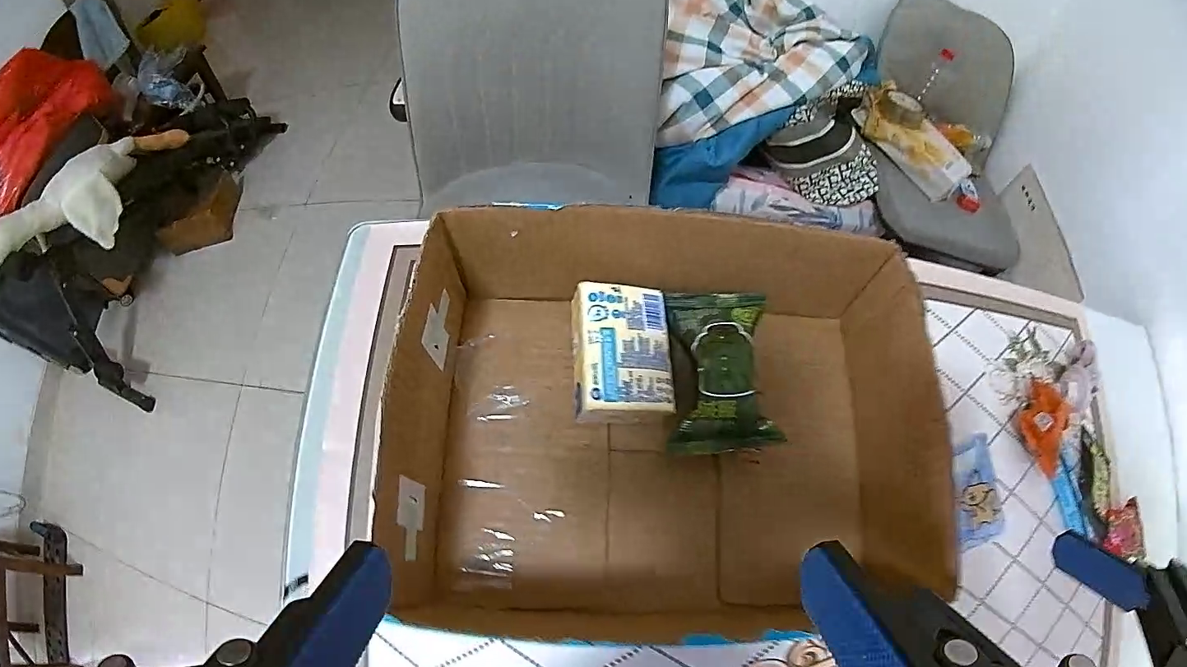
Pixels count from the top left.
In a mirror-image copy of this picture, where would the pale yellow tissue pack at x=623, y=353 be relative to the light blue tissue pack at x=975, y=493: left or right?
Right.

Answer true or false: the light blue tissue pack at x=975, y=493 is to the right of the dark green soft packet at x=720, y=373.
True.

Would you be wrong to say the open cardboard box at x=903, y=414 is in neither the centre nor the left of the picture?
No.

